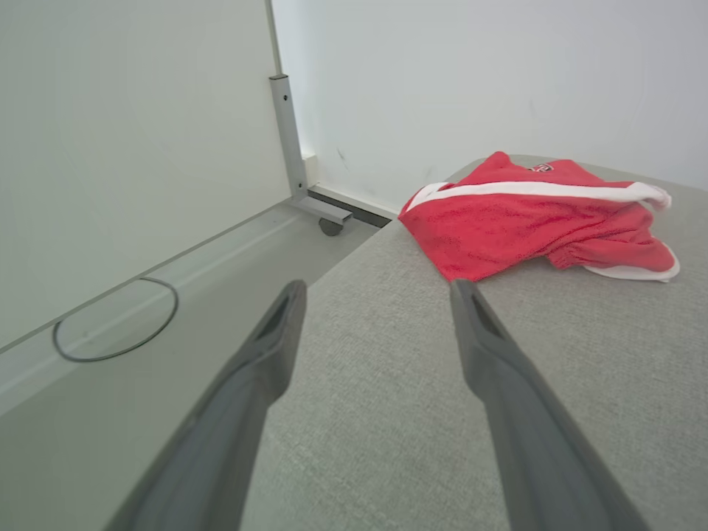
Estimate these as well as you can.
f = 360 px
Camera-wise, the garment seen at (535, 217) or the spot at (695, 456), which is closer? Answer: spot at (695, 456)
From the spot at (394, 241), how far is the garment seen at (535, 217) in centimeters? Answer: 12.6
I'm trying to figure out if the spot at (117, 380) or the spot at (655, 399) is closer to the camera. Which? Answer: spot at (655, 399)
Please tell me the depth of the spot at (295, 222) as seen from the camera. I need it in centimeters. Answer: 112.7
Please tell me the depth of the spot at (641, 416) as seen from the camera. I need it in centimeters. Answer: 17.5
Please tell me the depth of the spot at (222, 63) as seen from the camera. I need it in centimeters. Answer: 70.1
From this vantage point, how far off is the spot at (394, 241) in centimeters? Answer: 33.5
